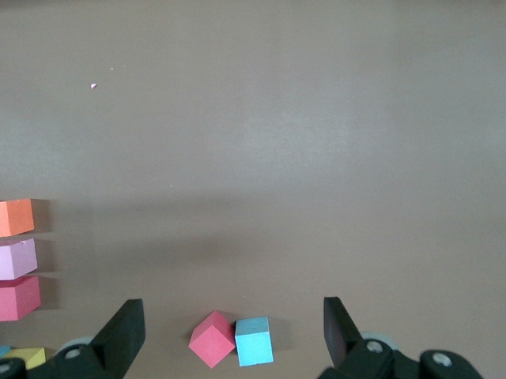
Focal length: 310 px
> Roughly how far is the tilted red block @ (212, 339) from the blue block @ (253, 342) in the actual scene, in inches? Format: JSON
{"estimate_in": 2.9}
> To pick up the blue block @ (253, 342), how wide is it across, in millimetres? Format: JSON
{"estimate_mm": 64}
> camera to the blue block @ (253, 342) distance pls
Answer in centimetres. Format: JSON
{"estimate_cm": 54.6}
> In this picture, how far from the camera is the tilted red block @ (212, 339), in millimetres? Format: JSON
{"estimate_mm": 540}
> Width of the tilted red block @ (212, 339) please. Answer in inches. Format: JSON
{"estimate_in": 3.1}
